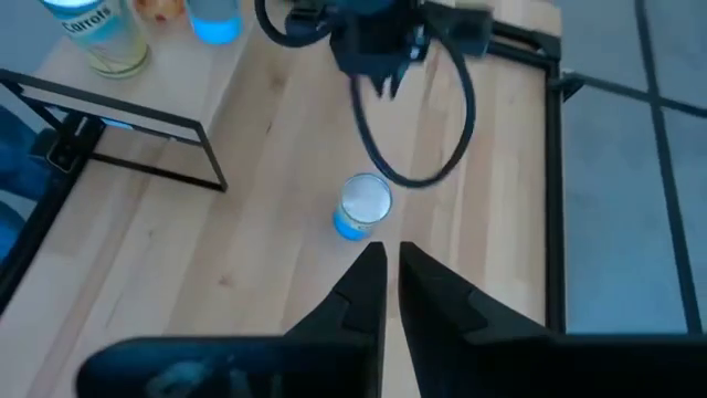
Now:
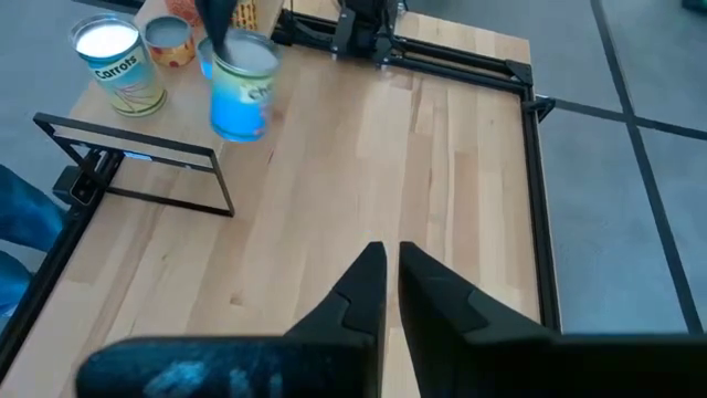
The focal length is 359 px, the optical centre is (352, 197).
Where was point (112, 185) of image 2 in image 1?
[95, 150]
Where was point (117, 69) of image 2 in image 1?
[88, 21]
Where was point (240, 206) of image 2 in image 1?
[233, 180]
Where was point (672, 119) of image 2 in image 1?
[699, 102]
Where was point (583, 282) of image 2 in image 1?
[586, 266]
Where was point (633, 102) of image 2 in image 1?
[659, 80]
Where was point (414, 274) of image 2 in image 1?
on the gripper
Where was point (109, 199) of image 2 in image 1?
[93, 166]
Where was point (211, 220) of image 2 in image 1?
[201, 194]
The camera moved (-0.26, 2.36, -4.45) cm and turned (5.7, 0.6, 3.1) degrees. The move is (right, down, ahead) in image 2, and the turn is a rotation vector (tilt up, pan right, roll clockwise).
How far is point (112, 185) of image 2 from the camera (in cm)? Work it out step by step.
Match in image 1: (95, 150)
Lens distortion: small
With the camera's turn undone = (95, 150) rotated by (-5.7, -0.6, -3.1) degrees = (90, 200)
Parallax in x = 90 - 112 = -22 px
Pixels from centre = 90 - 352 = -262 px
Depth = (focal length * move right - pixels from centre * move ahead) / parallax = (359 * (-0.26) - (-262) * (-4.45)) / (-22) = (-93.34 - 1165.9) / (-22) = -1259.24 / (-22) = 57.2 cm
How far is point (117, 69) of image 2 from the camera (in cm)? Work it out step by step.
Match in image 1: (88, 21)
Lens distortion: small
With the camera's turn undone = (88, 21) rotated by (-5.7, -0.6, -3.1) degrees = (85, 76)
Parallax in x = 85 - 117 = -32 px
Pixels from centre = 85 - 352 = -267 px
Depth = (focal length * move right - pixels from centre * move ahead) / parallax = (359 * (-0.26) - (-267) * (-4.45)) / (-32) = (-93.34 - 1188.15) / (-32) = -1281.49 / (-32) = 40.0 cm
